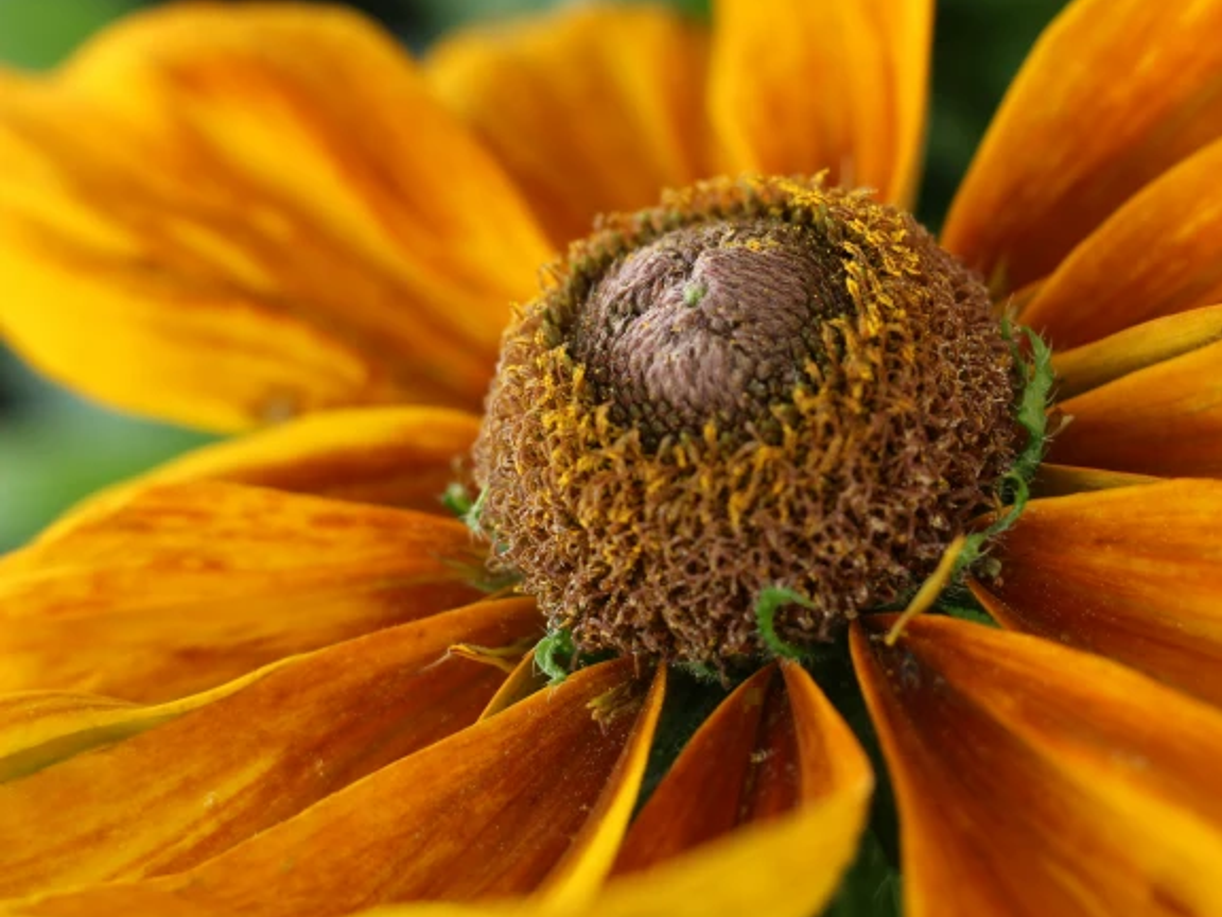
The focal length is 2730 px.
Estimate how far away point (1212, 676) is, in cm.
8.9
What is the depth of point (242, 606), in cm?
10.6
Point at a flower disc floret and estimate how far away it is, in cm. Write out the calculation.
Location: (741, 421)
Edge pixels: (482, 527), (996, 315)
Span in the image = √((996 - 482)² + (527 - 315)²) = 556 px
True span ≈ 2.0 cm
Distance = focal length × true span / span in the image = 2730 × 2.0 / 556 = 9.8 cm
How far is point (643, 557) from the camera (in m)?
0.098
